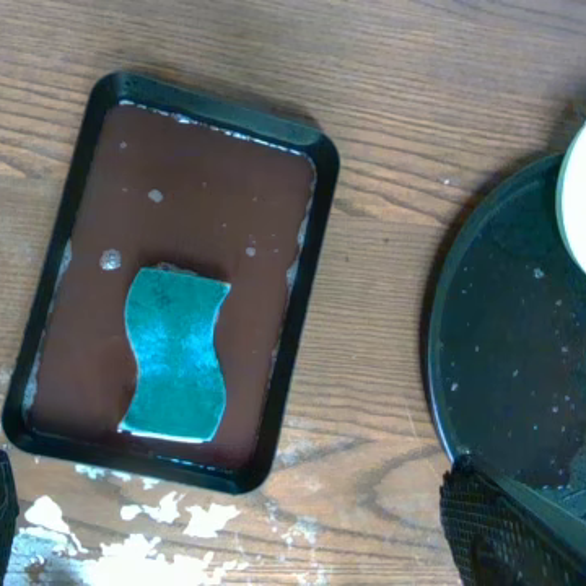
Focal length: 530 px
Q1. Tell me how far into the scene the rectangular dark brown tray at (126,88) sits, measured from the camera. Answer in a sentence.
A1. The rectangular dark brown tray at (126,88) appears at a camera distance of 39.5 cm.

Q2. To get the tool pointing straight at the rectangular dark brown tray at (126,88), which way do I go and by how much? Answer in a sentence.
A2. The horizontal and vertical correction to target the rectangular dark brown tray at (126,88) is 7.8 cm left and 3.7 cm up.

Q3. hmm, the green sponge at (173,301)... left of my hand or right? Answer in a sentence.
A3. To reach the green sponge at (173,301), the hand has to go left.

Q4. Would the green sponge at (173,301) remain out ahead of the end effector after it moves 50 cm forward?
A4. No

